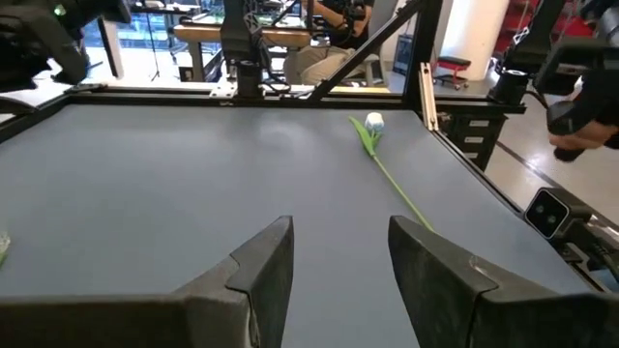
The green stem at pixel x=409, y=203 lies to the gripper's right.
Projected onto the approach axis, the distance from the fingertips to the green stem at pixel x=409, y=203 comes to 27.2 centimetres.
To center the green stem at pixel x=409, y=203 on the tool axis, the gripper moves 11.4 centimetres to the right and 11.4 centimetres down.
